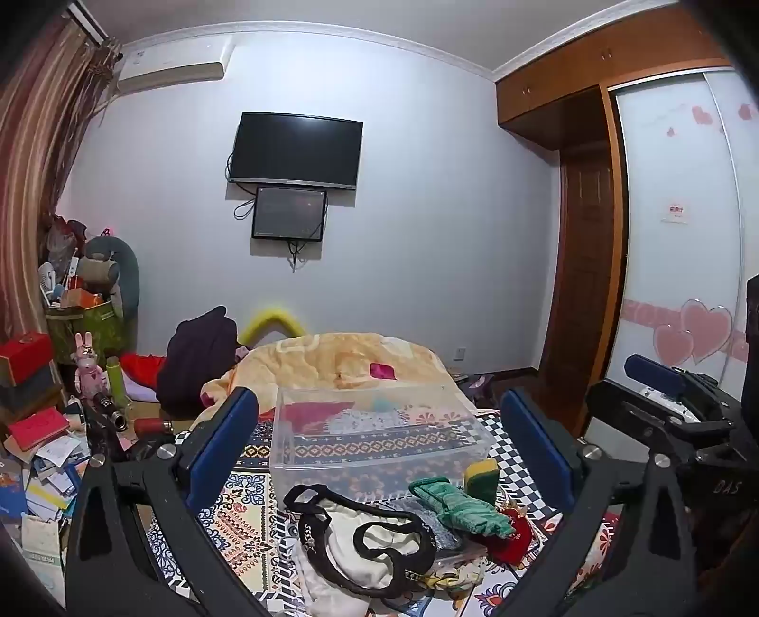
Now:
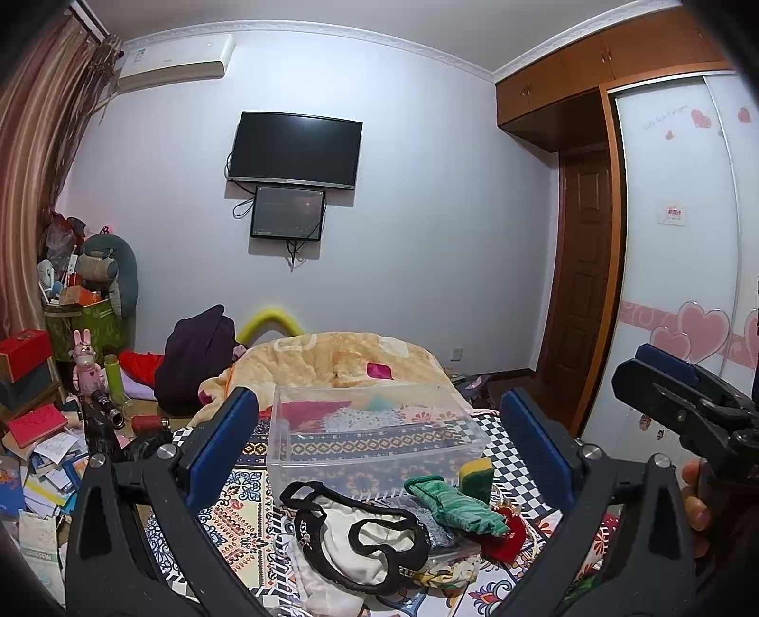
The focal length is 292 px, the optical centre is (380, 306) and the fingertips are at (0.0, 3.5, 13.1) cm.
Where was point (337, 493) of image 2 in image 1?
[341, 496]
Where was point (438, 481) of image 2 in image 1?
[443, 482]
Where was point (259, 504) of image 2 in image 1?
[262, 507]
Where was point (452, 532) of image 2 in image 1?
[458, 534]
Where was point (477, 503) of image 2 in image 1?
[483, 504]
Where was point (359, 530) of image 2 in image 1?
[364, 533]
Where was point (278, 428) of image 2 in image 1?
[281, 430]
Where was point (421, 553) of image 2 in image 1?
[427, 556]
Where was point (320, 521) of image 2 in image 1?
[325, 525]
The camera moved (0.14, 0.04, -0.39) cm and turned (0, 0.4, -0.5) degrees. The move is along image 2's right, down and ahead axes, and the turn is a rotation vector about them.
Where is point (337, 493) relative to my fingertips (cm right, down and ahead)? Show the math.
Match in image 1: (341, 496)
Lens distortion: too large to triangulate
Depth by eye ~ 24.7 cm
Right of the camera ~ -4.3 cm
Down from the camera ~ 18.8 cm
From the fingertips = (right, down, depth) - fingertips = (-4.3, 18.8, 24.7) - (0.0, 3.5, 13.1) = (-4.3, 15.3, 11.6) cm
Between the fingers? no
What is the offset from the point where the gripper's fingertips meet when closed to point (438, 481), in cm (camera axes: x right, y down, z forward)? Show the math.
Match in image 1: (443, 482)
Lens distortion: too large to triangulate
Depth by eye ~ 27.6 cm
Right of the camera ~ 6.4 cm
Down from the camera ~ 19.2 cm
From the fingertips = (right, down, depth) - fingertips = (6.4, 19.2, 27.6) - (0.0, 3.5, 13.1) = (6.4, 15.7, 14.5) cm
Between the fingers? no
